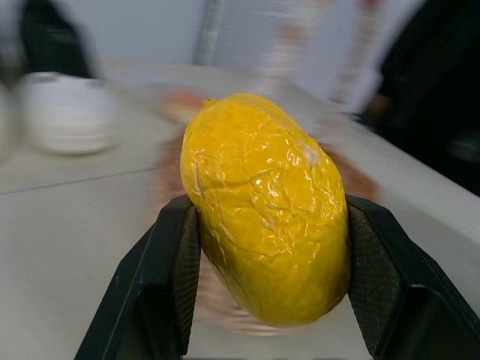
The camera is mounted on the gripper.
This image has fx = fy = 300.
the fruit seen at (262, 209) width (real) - 4.3 cm
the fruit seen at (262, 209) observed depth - 7.6 cm
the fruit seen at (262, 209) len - 6.8 cm
